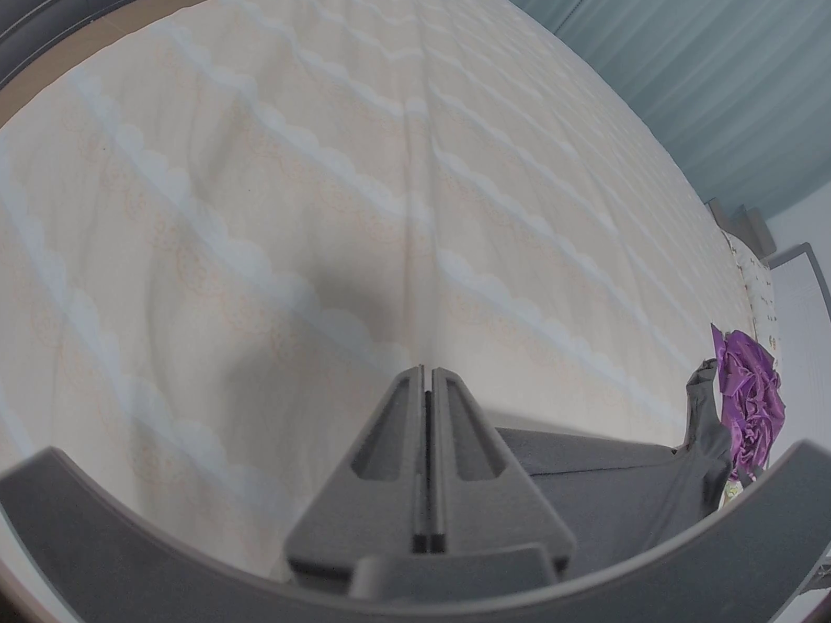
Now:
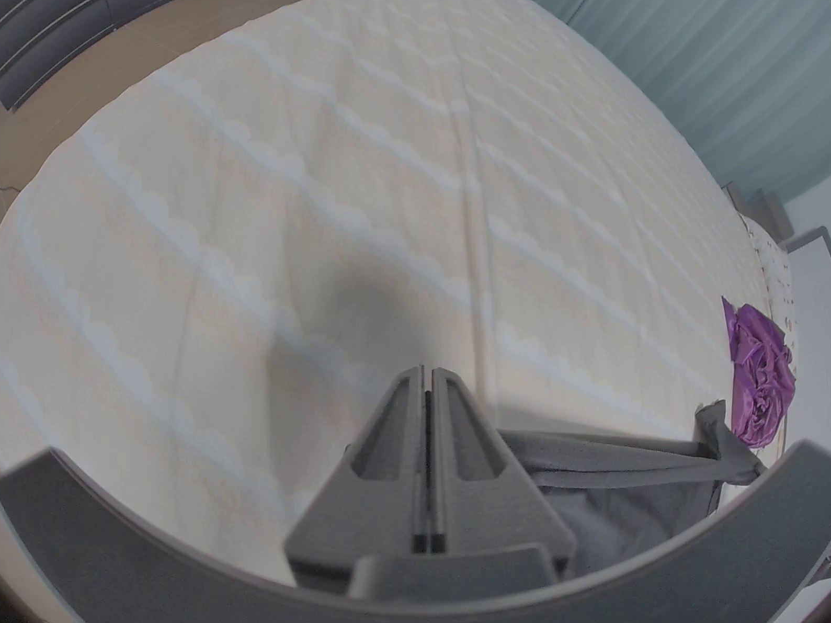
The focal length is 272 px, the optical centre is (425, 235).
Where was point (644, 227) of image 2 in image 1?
[635, 254]
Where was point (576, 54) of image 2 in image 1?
[562, 62]
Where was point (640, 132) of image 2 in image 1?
[628, 145]
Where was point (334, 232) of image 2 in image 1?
[220, 276]
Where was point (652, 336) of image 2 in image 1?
[643, 385]
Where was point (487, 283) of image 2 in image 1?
[433, 348]
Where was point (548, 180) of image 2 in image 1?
[526, 200]
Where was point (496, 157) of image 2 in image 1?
[460, 171]
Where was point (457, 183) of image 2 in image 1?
[403, 205]
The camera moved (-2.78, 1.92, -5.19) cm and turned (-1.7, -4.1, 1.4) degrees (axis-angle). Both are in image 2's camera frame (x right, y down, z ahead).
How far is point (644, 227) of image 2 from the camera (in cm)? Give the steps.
Match in image 1: (635, 254)
Lens distortion: too large to triangulate
Estimated depth ~ 30.8 cm
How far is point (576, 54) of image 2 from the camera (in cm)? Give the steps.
Match in image 1: (562, 62)
Lens distortion: too large to triangulate
Estimated depth ~ 57.1 cm
